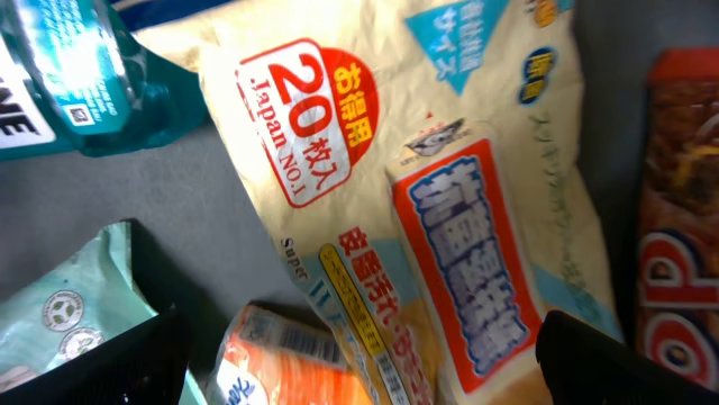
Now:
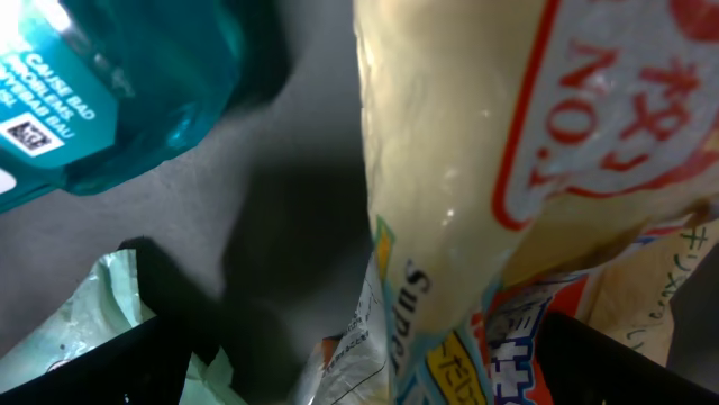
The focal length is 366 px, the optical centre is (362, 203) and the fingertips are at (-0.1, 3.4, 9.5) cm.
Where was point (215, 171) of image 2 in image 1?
[175, 168]
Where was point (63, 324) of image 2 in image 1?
[70, 266]
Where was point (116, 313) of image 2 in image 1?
[109, 263]
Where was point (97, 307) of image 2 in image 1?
[96, 257]
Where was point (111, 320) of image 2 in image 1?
[105, 266]
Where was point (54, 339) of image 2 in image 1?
[61, 276]
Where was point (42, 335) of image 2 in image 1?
[53, 274]
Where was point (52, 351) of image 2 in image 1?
[57, 283]
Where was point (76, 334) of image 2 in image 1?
[78, 273]
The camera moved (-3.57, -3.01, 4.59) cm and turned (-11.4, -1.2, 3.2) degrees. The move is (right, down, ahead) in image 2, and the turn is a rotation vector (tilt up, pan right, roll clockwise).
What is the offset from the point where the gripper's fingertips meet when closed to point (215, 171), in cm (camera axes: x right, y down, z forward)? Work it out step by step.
Same point in image 1: (175, 168)
Lens distortion: small
Without the rotation = (175, 168) rotated by (11.4, 1.2, -3.2) degrees = (174, 104)
Parallax in y = 104 - 171 = -67 px
Pixels from centre = 104 - 203 = -99 px
Depth = (focal length * move down - pixels from centre * move ahead) / parallax = (366 * (-3.01) - (-99) * 4.59) / (-67) = (-1101.66 - (-454.41)) / (-67) = -647.25 / (-67) = 9.7 cm
Right of the camera = (x - centre x) * depth / focal length = (215 - 362) * 9.7 / 366 = -3.9 cm
Down from the camera = (y - centre y) * depth / focal length = (171 - 203) * 9.7 / 366 = -0.8 cm
From the fingertips = (right, down, depth) - fingertips = (-3.9, -0.8, 9.7) - (-0.1, 3.4, 9.5) = (-3.8, -4.2, 0.2) cm
Is that point where the fingertips would close? no
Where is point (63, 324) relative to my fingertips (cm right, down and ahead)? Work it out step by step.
Same point in image 1: (70, 266)
Lens distortion: small
Without the rotation = (70, 266) rotated by (11.4, 1.2, -3.2) degrees = (89, 208)
Parallax in y = 208 - 324 = -116 px
Pixels from centre = 208 - 203 = 5 px
Depth = (focal length * move down - pixels from centre * move ahead) / parallax = (366 * (-3.01) - 5 * 4.59) / (-116) = (-1101.66 - 22.95) / (-116) = -1124.61 / (-116) = 9.7 cm
Right of the camera ~ -8.0 cm
Down from the camera ~ 3.3 cm
From the fingertips = (right, down, depth) - fingertips = (-8.0, 3.3, 9.7) - (-0.1, 3.4, 9.5) = (-7.9, -0.1, 0.2) cm
Is that point where the fingertips would close? no
